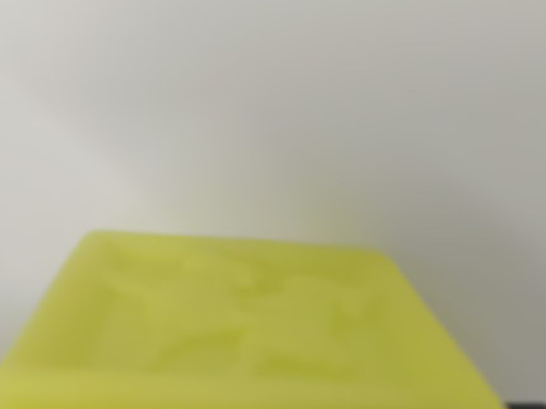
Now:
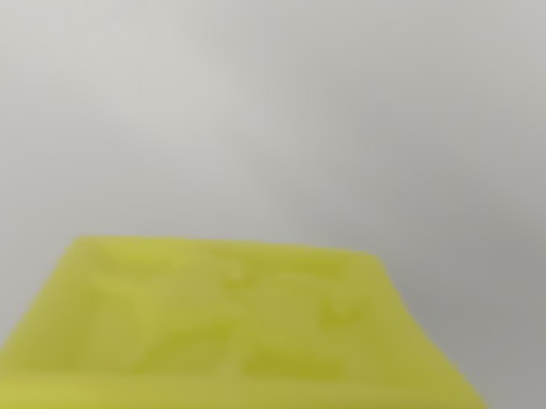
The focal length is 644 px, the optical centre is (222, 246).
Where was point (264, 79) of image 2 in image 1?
[348, 107]
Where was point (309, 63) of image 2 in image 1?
[467, 64]
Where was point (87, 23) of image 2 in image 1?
out of view
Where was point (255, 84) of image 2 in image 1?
[325, 121]
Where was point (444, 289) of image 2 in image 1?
out of view
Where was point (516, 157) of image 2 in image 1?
out of view
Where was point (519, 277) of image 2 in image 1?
out of view
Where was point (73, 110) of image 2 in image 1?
out of view
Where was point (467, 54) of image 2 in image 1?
out of view
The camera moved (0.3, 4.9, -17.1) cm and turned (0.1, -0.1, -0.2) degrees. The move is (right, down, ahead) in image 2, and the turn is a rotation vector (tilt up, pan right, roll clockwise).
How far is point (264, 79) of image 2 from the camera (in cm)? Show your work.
Same point in image 1: (348, 107)
Lens distortion: small
Without the rotation = (348, 107) rotated by (-0.1, 0.1, 0.2) degrees = (350, 109)
Shift in x = 350 - 264 = 86 px
Pixels from centre = 350 - 222 = 128 px
Depth = (focal length × move right - pixels from centre × move ahead) / shift = (644 × 0.3 - 128 × (-17.1)) / 86 = (193.2 - (-2188.8)) / 86 = 2382 / 86 = 27.7 cm
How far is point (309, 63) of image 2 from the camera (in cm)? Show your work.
Same point in image 1: (467, 64)
Lens distortion: small
Without the rotation = (467, 64) rotated by (-0.1, 0.1, 0.2) degrees = (469, 66)
Shift in x = 469 - 309 = 160 px
Pixels from centre = 469 - 222 = 247 px
Depth = (focal length × move right - pixels from centre × move ahead) / shift = (644 × 0.3 - 247 × (-17.1)) / 160 = (193.2 - (-4223.7)) / 160 = 4416.9 / 160 = 27.6 cm
